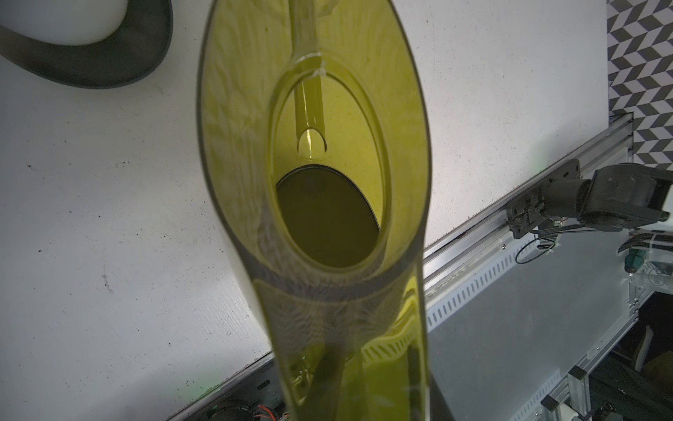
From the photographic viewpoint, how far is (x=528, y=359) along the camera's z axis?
0.523 m

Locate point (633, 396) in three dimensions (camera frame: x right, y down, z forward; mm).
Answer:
(1224, 704, 1033)

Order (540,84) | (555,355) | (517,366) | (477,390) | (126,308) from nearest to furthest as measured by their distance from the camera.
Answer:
(126,308) → (540,84) → (477,390) → (517,366) → (555,355)

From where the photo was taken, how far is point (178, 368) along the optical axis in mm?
265

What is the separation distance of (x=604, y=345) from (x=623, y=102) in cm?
59.5

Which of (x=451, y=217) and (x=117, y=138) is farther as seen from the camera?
(x=451, y=217)

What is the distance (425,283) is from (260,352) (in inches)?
10.04

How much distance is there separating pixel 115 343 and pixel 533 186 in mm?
639

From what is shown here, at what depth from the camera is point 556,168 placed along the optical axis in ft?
1.507

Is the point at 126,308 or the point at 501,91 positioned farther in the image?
the point at 501,91

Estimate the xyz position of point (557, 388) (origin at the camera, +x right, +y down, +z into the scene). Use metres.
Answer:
(0.503, 0.382, 0.594)

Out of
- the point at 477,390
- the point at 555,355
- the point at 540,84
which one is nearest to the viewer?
the point at 540,84

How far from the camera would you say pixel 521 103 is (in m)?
0.404

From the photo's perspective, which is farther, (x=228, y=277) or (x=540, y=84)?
(x=540, y=84)

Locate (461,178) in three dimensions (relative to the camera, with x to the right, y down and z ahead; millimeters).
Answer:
(167, -72, 379)

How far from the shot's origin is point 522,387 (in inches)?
20.89

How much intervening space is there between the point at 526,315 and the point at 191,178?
622 millimetres

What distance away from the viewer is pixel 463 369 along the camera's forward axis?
447mm

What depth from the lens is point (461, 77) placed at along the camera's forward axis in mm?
350

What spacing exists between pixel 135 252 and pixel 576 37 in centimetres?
73.7

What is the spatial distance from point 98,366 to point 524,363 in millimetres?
706

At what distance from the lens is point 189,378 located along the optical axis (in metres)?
0.272

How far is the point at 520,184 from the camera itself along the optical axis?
43.2 centimetres
